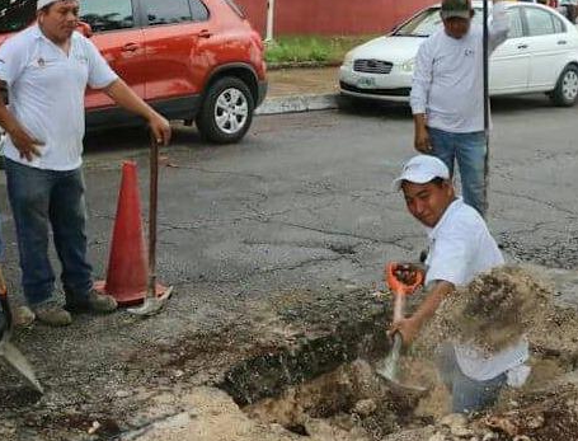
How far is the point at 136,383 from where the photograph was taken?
4669 mm

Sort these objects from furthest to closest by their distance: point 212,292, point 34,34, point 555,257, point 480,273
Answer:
point 555,257, point 212,292, point 34,34, point 480,273

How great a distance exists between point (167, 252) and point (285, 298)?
1173 mm

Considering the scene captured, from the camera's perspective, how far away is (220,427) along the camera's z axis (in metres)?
4.29

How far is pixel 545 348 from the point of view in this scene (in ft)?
17.8

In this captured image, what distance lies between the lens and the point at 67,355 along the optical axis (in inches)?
195

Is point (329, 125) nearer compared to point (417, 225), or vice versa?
point (417, 225)

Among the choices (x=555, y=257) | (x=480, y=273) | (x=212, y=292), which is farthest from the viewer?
(x=555, y=257)

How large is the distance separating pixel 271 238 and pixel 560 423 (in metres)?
3.93

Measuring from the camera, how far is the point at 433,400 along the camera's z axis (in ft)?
15.6

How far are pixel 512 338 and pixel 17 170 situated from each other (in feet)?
8.32

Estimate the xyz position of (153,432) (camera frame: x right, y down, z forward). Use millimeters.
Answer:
(-555, 866, 4214)

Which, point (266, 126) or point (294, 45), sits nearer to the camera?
point (266, 126)

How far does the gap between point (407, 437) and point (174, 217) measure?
443 cm

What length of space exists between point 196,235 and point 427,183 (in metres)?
3.61

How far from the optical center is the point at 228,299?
5898 mm

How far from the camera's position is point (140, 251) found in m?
5.86

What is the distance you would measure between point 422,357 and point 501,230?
3.24 meters

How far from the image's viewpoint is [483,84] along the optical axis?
6365mm

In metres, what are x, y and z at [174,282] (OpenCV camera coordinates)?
(-0.68, 0.37, 6.17)

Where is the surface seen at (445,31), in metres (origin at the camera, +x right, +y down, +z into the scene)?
(0.98, -1.18, 6.44)

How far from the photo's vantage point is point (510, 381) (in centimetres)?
397

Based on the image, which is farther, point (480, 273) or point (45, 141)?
point (45, 141)
